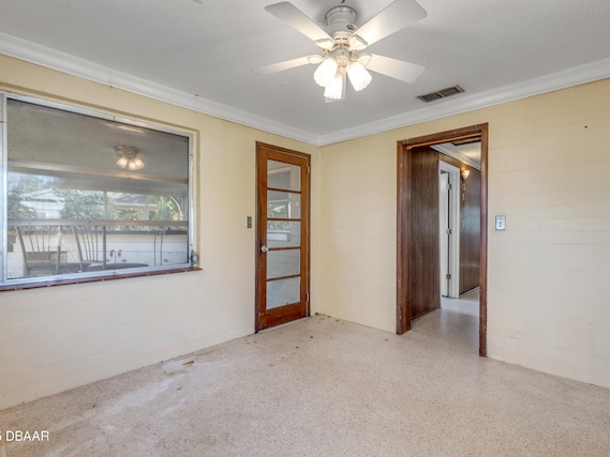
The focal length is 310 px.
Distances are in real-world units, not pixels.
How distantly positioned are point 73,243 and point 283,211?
2.15m

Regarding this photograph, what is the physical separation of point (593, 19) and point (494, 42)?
0.50 m

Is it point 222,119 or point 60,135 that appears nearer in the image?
point 60,135

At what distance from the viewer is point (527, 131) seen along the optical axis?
2668mm

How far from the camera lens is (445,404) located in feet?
7.03

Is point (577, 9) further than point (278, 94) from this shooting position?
No

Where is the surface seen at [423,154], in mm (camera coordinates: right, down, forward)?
(1605, -1000, 4130)

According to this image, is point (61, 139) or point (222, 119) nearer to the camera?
point (61, 139)

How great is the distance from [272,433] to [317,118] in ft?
9.87

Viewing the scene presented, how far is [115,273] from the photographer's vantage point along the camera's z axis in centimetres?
258

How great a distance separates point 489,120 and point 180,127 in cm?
293

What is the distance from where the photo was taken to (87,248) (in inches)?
96.9

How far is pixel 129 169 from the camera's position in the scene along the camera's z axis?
2.68 meters

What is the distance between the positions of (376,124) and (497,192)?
151cm

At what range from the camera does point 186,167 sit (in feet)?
9.94

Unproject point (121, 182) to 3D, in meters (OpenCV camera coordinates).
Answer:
(-1.58, -0.40, 2.64)

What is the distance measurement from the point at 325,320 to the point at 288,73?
115 inches

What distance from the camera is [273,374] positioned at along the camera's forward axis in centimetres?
256

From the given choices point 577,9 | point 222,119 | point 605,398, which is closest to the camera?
point 577,9

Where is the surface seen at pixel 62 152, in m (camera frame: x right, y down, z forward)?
(-1.84, -0.58, 2.33)

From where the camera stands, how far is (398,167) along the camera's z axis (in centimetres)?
349

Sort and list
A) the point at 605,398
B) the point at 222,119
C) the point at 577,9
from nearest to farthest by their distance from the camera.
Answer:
the point at 577,9
the point at 605,398
the point at 222,119

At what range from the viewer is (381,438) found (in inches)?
71.0
